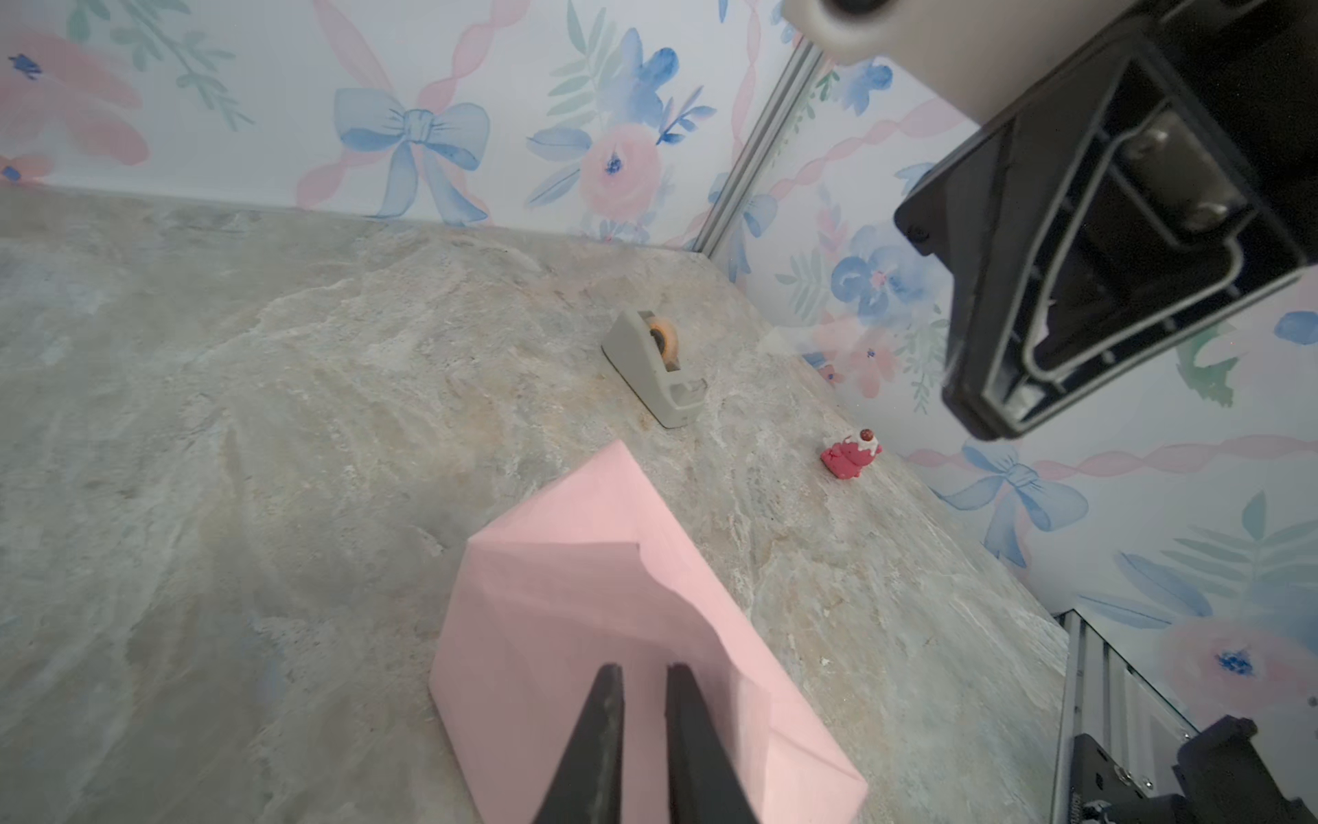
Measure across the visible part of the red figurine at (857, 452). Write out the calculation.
Real span ≈ 5.7 cm
Edge pixels: (830, 469), (876, 441)
Span in pixels = sqrt((876 - 830)^2 + (469 - 441)^2) = 54 px
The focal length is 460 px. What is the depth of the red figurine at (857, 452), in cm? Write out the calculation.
Depth = focal length * real span / span in pixels = 460 * 5.7 / 54 = 48.6 cm
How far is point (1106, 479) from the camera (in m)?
0.549
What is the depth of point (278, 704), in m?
0.202
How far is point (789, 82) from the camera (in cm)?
69.5
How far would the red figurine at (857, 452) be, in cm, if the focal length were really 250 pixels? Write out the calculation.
Depth = focal length * real span / span in pixels = 250 * 5.7 / 54 = 26.4 cm
